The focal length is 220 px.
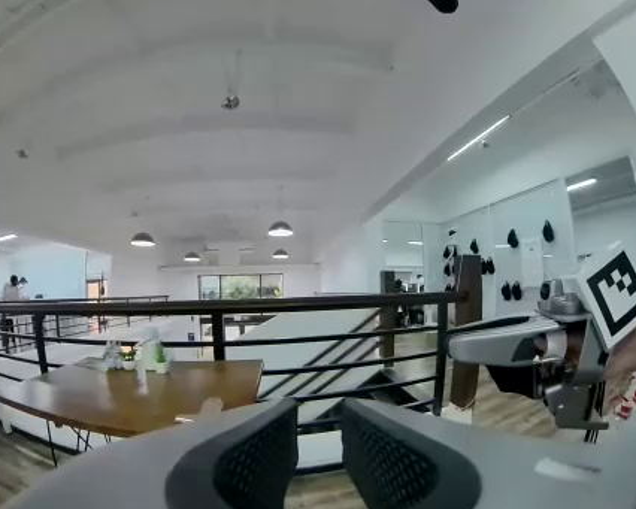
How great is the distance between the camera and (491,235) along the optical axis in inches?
118.79

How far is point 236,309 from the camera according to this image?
3.593 feet

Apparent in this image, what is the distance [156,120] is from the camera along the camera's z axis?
2.734 metres

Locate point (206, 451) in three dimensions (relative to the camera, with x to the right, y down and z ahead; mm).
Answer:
(-37, 62, 51)

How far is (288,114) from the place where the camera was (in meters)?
3.138

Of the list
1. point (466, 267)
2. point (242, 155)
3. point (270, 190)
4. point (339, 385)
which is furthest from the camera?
point (270, 190)

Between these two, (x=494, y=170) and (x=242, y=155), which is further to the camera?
(x=242, y=155)

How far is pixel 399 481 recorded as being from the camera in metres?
0.050

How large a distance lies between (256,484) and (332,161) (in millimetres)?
4551

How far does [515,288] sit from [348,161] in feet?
10.897

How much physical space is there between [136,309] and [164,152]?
3.593m

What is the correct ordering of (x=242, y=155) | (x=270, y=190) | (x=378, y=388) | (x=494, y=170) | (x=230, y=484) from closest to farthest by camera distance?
(x=230, y=484), (x=378, y=388), (x=494, y=170), (x=242, y=155), (x=270, y=190)

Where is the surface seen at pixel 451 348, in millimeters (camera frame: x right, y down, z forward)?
(128, 86, 182)

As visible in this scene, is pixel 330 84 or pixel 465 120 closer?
pixel 465 120

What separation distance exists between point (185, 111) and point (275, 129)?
134.1 centimetres

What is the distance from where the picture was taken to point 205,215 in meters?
5.330

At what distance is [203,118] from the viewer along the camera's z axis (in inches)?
116.14

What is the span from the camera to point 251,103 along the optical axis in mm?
2867

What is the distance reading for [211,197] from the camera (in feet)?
15.879

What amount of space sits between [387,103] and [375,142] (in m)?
0.524

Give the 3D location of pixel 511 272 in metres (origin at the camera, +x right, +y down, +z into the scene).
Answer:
(2.752, 0.158, 2.634)

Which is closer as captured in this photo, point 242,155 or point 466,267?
point 466,267

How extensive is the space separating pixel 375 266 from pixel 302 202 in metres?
2.542
